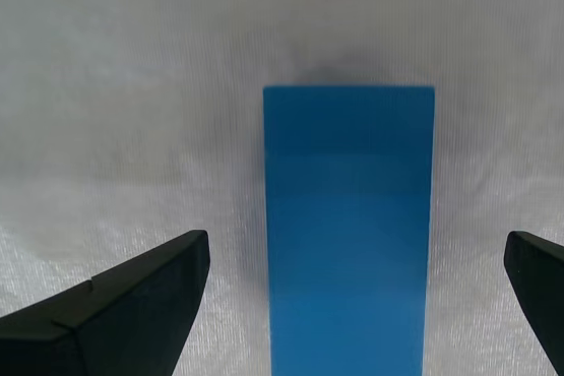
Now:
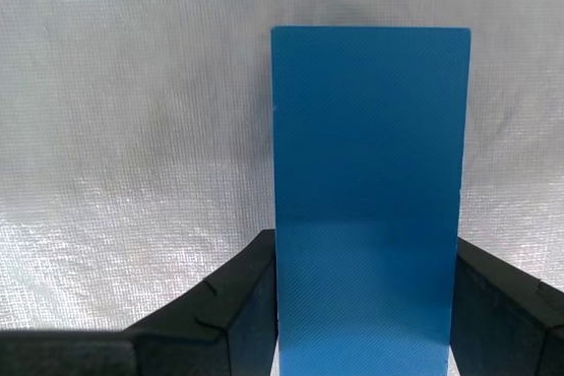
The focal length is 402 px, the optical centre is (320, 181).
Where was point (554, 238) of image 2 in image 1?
hidden
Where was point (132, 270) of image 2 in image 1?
hidden
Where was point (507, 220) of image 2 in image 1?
[487, 271]
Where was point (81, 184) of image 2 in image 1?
[103, 227]
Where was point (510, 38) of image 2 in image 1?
[487, 107]
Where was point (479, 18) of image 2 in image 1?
[458, 90]
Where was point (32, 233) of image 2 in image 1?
[57, 268]
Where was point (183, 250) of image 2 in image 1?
hidden
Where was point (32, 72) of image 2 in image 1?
[66, 130]
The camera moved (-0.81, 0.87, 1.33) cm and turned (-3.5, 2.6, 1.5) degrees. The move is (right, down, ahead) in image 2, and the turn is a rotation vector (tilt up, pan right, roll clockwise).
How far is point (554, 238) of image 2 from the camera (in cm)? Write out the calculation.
Match in image 1: hidden, so can't triangulate
Depth by eye ≈ 13.0 cm
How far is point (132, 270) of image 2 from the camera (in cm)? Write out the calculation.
Match in image 1: hidden, so can't triangulate
Depth by eye ≈ 12.8 cm
